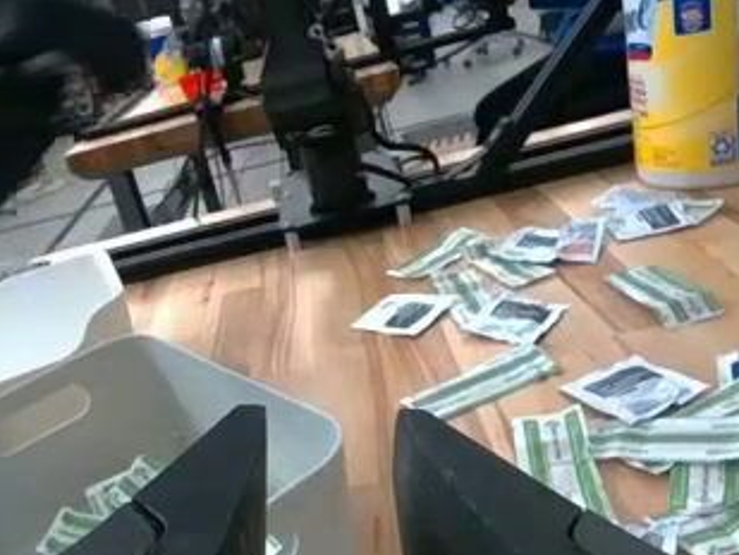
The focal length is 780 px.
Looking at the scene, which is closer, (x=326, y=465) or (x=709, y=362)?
(x=326, y=465)

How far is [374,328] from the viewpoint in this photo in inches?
22.17

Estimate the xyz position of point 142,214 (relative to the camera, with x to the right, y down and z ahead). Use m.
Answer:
(-0.564, -0.157, 1.878)

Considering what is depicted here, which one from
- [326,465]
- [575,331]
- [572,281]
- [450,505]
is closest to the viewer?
[450,505]

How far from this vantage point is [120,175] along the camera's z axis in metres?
1.797

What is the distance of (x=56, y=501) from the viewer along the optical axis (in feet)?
1.305

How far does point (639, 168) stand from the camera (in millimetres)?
733

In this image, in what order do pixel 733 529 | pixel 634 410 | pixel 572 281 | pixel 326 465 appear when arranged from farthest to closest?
1. pixel 572 281
2. pixel 634 410
3. pixel 733 529
4. pixel 326 465

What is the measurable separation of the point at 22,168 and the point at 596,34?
1.814 ft

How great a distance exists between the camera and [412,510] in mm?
95

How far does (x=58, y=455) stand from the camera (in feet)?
1.299

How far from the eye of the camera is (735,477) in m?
0.348

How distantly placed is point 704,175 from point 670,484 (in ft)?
1.306

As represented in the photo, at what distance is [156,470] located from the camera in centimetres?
42.2

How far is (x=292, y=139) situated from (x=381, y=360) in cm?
29.5

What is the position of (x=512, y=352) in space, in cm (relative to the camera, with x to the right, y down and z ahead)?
(8.6, 4.7, 49.0)

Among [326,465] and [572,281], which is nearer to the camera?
[326,465]

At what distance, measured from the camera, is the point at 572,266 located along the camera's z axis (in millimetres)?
591

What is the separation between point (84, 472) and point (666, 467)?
292 millimetres

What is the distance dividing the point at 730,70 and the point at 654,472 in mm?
410

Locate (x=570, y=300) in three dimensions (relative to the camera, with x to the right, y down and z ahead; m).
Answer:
(0.133, 0.016, 0.541)

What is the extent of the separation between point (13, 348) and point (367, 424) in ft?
0.879

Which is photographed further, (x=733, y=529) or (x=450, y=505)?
(x=733, y=529)
